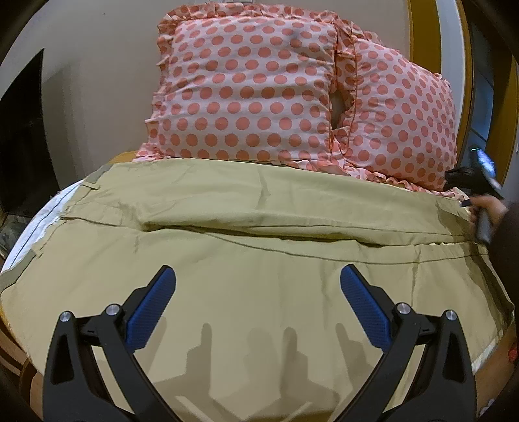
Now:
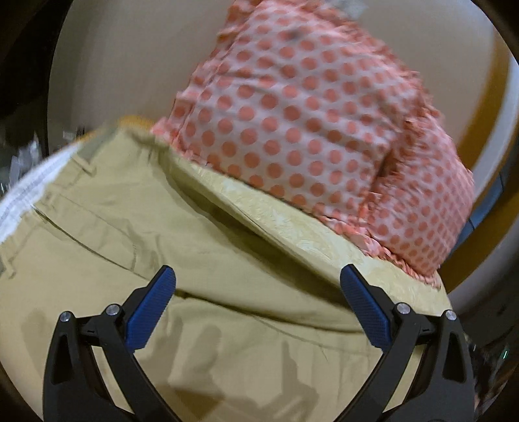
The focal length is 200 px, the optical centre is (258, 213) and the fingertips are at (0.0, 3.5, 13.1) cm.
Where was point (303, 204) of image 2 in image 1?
[269, 158]
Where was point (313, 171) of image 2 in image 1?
[263, 127]
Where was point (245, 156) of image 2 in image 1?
[205, 139]
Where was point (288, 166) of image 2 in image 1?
[240, 132]
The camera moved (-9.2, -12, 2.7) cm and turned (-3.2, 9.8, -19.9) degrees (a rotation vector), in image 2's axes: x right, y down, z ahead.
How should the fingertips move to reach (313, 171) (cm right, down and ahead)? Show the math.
In image 1: (263, 127)
Lens distortion: too large to triangulate
Estimated depth ≈ 35.0 cm
Right of the camera ≈ 10.1 cm
Down from the camera ≈ -7.6 cm
From the fingertips = (right, down, depth) - fingertips = (10.1, -7.6, 35.0) - (0.0, 3.5, 13.1) = (10.1, -11.1, 21.9) cm
Would closing now pinch that exact spot? no
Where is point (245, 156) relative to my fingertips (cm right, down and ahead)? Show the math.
In image 1: (205, 139)
Lens distortion: too large to triangulate
Estimated depth ≈ 34.1 cm
Right of the camera ≈ -2.3 cm
Down from the camera ≈ -10.0 cm
From the fingertips = (right, down, depth) - fingertips = (-2.3, -10.0, 34.1) - (0.0, 3.5, 13.1) = (-2.3, -13.5, 21.0) cm
Would closing now pinch that exact spot? no
